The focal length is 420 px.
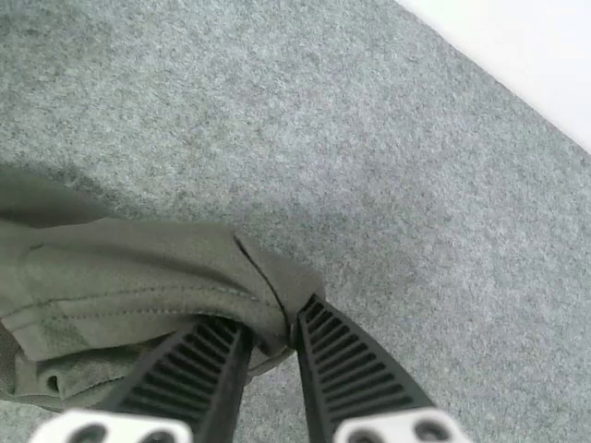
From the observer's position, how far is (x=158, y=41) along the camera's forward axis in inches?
10.96

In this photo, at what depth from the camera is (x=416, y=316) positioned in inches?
12.77

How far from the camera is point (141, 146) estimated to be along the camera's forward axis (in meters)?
0.266

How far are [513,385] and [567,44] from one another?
0.925ft

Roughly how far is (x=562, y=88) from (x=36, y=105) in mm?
409

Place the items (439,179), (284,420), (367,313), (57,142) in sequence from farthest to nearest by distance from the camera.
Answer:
(439,179) → (367,313) → (284,420) → (57,142)

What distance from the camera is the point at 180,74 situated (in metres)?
0.281

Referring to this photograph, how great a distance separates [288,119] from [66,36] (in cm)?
14.9

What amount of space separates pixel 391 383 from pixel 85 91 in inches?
10.08

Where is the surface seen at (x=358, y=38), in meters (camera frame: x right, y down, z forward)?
(0.044, -0.149, 0.338)

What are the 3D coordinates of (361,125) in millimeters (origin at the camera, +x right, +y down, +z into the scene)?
(45, -76, 328)

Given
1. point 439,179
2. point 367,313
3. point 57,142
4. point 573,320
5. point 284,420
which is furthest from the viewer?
point 573,320

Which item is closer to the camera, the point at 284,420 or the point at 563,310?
the point at 284,420

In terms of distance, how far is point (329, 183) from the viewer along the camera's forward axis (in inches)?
12.25

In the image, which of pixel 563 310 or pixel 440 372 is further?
pixel 563 310

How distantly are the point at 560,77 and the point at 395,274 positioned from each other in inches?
8.97

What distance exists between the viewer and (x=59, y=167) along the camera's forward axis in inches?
9.73

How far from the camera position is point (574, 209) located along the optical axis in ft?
1.320

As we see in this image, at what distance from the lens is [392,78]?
13.56 inches

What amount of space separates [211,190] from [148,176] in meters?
0.040

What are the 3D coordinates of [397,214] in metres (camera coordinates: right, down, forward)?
(0.074, -0.006, 0.330)

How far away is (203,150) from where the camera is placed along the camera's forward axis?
28.0 cm

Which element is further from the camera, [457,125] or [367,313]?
[457,125]
